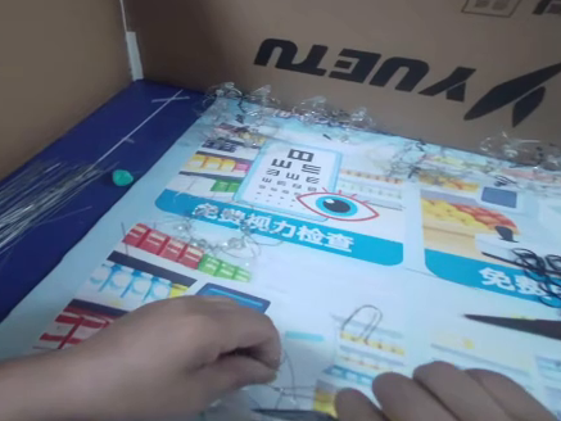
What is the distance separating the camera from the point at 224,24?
0.530 m

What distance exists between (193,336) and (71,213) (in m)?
0.269

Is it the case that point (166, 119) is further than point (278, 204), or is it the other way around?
point (166, 119)

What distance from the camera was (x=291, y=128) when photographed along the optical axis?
56.6 centimetres

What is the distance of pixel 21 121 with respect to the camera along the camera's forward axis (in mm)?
403

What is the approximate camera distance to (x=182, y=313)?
225 millimetres

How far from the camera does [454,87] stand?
52.4cm

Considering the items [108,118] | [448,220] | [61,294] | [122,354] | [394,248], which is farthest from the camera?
[108,118]

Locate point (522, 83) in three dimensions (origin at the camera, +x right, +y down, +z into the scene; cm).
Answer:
(27.6, -19.8, 50.1)

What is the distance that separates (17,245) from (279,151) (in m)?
0.335

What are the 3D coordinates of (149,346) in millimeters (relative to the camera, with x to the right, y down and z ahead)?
(-64, 85, 206)

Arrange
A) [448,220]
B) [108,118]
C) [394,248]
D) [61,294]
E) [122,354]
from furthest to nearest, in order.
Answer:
[108,118]
[448,220]
[394,248]
[61,294]
[122,354]

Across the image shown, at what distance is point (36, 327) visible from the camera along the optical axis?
30.8 cm

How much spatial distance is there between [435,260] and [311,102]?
31.0cm

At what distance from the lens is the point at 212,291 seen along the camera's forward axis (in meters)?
0.363

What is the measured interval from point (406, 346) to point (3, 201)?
1.332ft

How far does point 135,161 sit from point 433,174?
360 mm

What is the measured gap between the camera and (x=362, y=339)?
0.353 metres

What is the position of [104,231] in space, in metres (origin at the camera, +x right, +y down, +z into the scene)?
(-0.173, 0.028, 0.385)

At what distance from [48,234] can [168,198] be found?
0.424 ft

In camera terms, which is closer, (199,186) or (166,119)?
(199,186)

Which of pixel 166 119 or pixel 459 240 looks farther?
pixel 166 119

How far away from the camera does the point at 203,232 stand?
401mm
